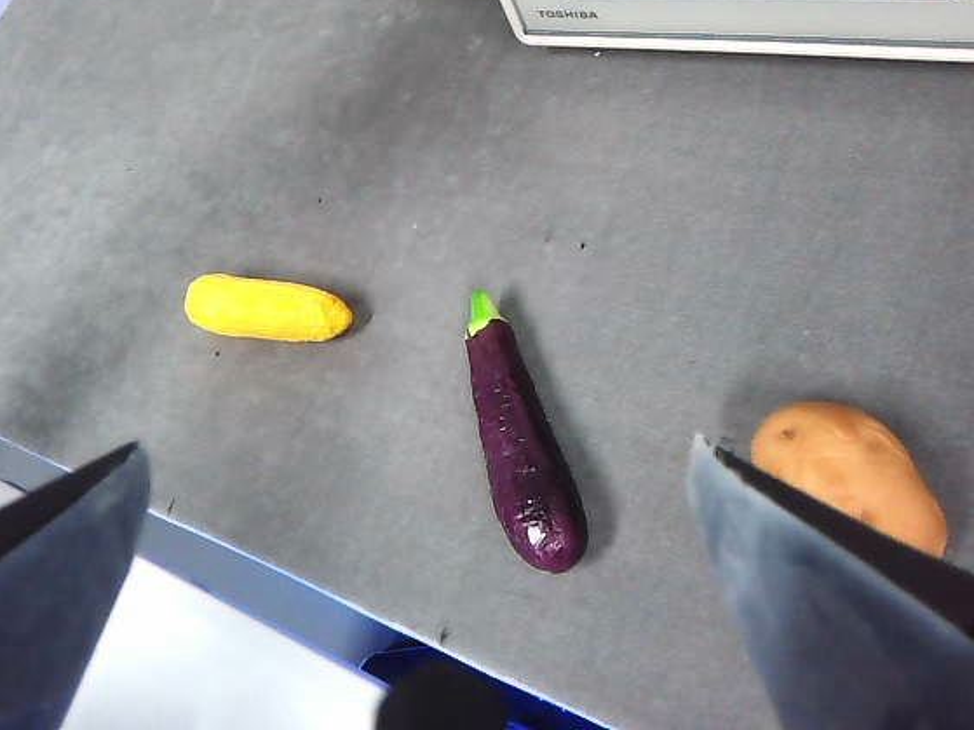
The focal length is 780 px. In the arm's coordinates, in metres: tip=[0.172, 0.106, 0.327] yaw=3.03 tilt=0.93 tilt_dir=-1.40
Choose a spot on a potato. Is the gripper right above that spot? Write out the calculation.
Potato: pixel (851, 474)
Spot straight below the gripper: (643, 652)
Offset right in the image ≈ 0.103 m
Offset up in the image ≈ 0.063 m
Image right, in the arm's axes = (cos(yaw), sin(yaw)) = (cos(3.03), sin(3.03)) = (-0.994, 0.111)
Image up, in the arm's axes = (-sin(yaw), cos(yaw)) = (-0.111, -0.994)
Move = offset right × image right + offset up × image up = 0.103 × (-0.994, 0.111) + 0.063 × (-0.111, -0.994) = (-0.109, -0.051) m
Target = tip + move = (0.172, 0.106) + (-0.109, -0.051) = (0.063, 0.055) m
Distance to move = √((-0.109)² + (-0.051)²) = 0.120 m
Lined up (within 0.02 m)? 0.120 ≥ 0.02, so no
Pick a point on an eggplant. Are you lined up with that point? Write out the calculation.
Eggplant: pixel (521, 443)
Spot straight below the gripper: (643, 652)
Offset right in the image ≈ -0.048 m
Offset up in the image ≈ 0.101 m
Image right, in the arm's axes = (cos(yaw), sin(yaw)) = (cos(3.03), sin(3.03)) = (-0.994, 0.111)
Image up, in the arm's axes = (-sin(yaw), cos(yaw)) = (-0.111, -0.994)
Move = offset right × image right + offset up × image up = -0.048 × (-0.994, 0.111) + 0.101 × (-0.111, -0.994) = (0.037, -0.106) m
Target = tip + move = (0.172, 0.106) + (0.037, -0.106) = (0.209, 0.000) m
Distance to move = √(0.037² + (-0.106)²) = 0.112 m
Lined up (within 0.02 m)? 0.112 ≥ 0.02, so no
